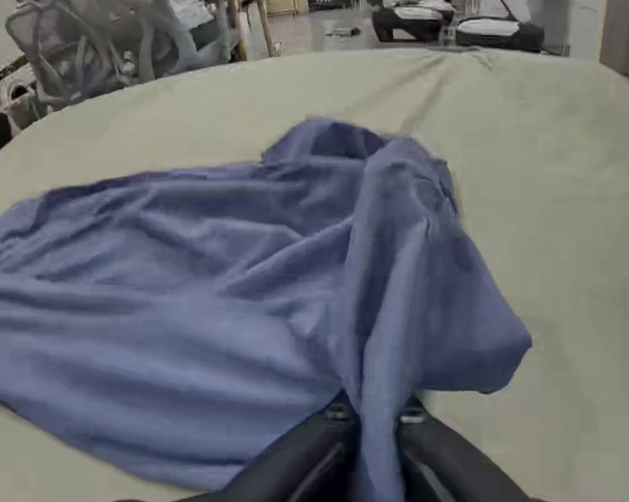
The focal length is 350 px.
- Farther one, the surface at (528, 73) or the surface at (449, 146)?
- The surface at (528, 73).
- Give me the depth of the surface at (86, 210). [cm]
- ~33.4 cm.
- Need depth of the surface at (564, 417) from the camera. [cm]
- ~14.4 cm.
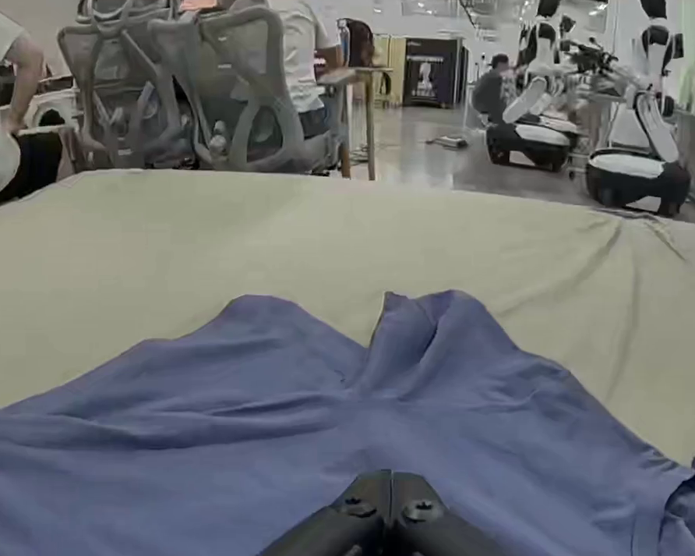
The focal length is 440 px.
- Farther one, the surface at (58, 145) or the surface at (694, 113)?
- The surface at (694, 113).
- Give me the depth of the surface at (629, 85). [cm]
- ~229.8 cm.
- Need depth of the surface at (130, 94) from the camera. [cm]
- ~161.7 cm.
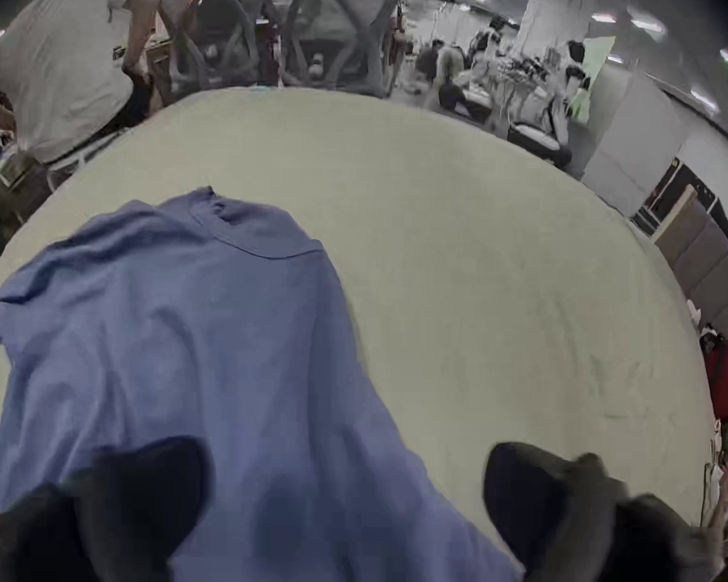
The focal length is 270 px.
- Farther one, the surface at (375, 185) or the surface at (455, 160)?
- The surface at (455, 160).
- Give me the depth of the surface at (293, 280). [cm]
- ~19.8 cm.
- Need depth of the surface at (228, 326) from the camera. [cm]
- ~16.6 cm.
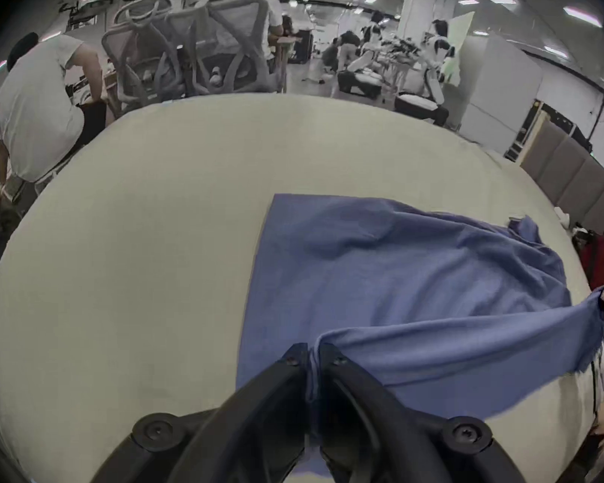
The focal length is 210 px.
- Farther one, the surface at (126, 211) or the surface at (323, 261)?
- The surface at (126, 211).
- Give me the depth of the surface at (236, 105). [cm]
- ~57.5 cm.
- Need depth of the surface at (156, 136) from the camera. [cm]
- ~43.9 cm.
